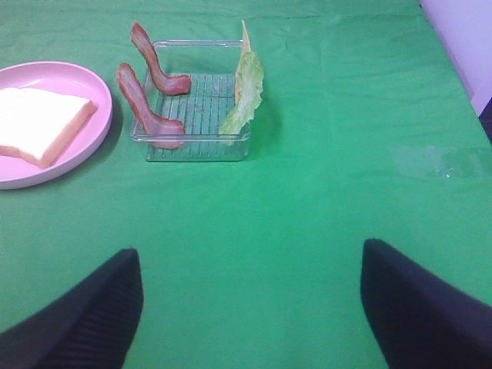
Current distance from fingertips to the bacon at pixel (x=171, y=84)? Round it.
45 cm
